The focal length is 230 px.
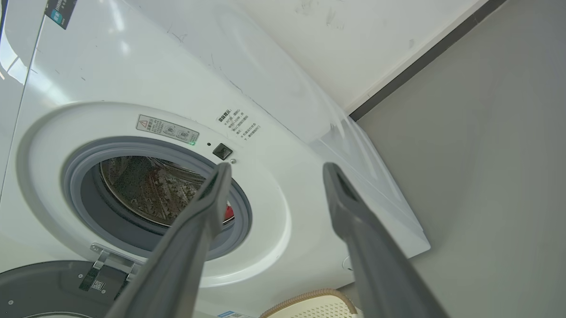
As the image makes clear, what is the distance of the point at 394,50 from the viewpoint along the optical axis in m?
0.804

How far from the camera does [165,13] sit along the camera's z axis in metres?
0.256

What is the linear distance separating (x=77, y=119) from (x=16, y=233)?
0.374 meters

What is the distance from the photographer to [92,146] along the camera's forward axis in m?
0.335

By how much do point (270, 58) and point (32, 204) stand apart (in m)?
0.548

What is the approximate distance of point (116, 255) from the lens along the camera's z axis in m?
0.510

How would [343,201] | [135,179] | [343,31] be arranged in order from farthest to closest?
[343,31] > [135,179] > [343,201]

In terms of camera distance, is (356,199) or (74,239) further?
(74,239)

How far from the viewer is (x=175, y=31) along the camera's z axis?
0.246 m

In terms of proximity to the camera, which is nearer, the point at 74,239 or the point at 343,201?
the point at 343,201

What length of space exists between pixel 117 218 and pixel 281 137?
1.466ft

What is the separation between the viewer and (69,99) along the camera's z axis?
0.892ft

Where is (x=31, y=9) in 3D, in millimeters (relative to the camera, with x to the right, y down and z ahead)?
(-261, -156, 213)

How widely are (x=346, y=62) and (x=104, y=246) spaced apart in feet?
2.919

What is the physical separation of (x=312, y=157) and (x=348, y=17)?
633 millimetres

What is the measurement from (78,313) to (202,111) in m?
0.514

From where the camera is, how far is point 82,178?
15.62 inches

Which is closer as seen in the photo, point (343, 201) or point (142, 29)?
point (343, 201)

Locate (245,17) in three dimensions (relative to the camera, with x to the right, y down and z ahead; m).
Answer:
(-0.101, -0.385, 0.620)

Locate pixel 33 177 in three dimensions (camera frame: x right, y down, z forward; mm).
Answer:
(-431, 31, 369)

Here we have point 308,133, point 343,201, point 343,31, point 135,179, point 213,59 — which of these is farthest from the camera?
point 343,31

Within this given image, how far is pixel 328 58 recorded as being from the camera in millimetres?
821

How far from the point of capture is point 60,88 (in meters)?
0.263
